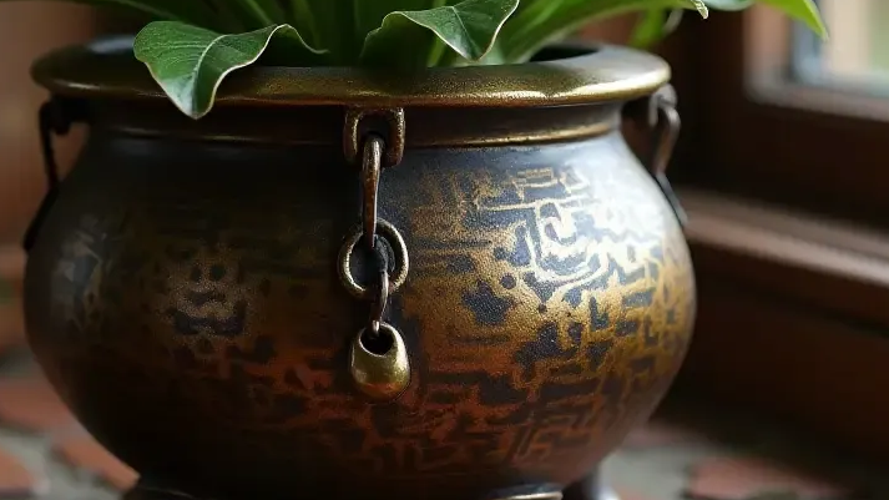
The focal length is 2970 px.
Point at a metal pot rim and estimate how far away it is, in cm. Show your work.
Pixel: (374, 89)
Opposite edges: (38, 79), (666, 79)
Span in the image = 666 − 38 = 628 px
True span ≈ 18.1 cm
Depth = focal length × true span ÷ span in the image = 2970 × 18.1 ÷ 628 = 85.6 cm
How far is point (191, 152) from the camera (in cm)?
86.7
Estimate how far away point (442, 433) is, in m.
0.841
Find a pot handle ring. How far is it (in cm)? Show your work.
Pixel: (46, 134)
Opposite edges: (30, 253), (65, 96)
Span in the image = √((65 − 30)² + (253 − 96)²) = 161 px
True span ≈ 5.0 cm
Depth = focal length × true span ÷ span in the image = 2970 × 5.0 ÷ 161 = 92.2 cm
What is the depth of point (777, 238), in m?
1.088
